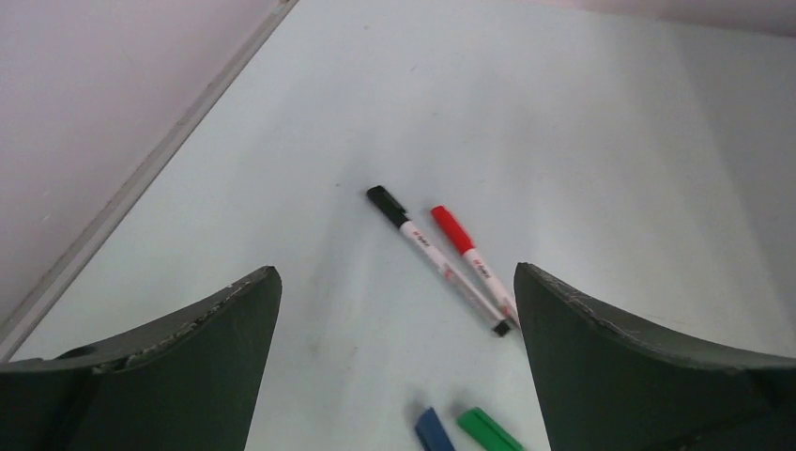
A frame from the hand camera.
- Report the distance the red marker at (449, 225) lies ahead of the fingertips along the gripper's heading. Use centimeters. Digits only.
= 10.2
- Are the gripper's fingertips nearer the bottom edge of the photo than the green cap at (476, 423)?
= no
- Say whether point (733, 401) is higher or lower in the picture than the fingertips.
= lower
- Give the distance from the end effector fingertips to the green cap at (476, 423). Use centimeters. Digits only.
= 11.2
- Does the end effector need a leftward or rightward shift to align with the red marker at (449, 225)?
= right
